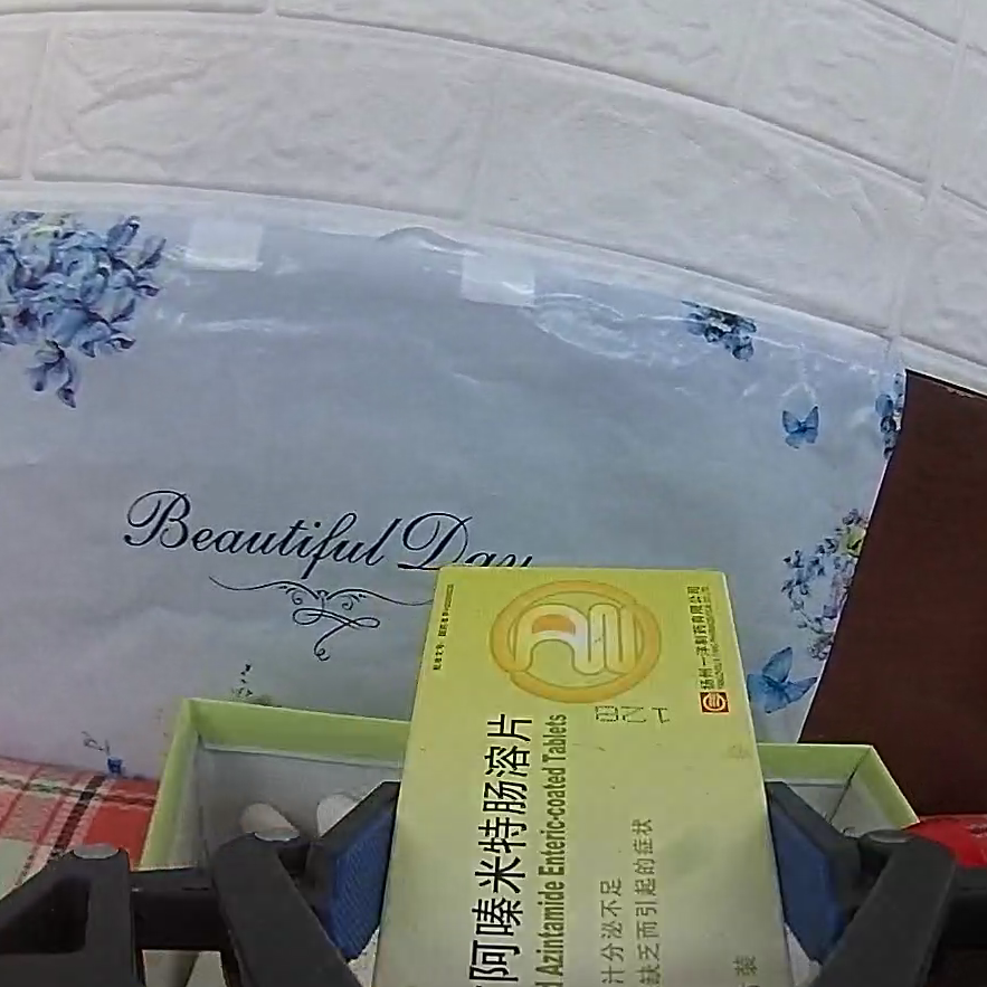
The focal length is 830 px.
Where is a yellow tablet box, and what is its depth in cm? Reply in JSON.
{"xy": [579, 861], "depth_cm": 12.1}
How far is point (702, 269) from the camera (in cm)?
33.4
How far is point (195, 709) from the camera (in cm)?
27.1
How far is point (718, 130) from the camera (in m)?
0.307
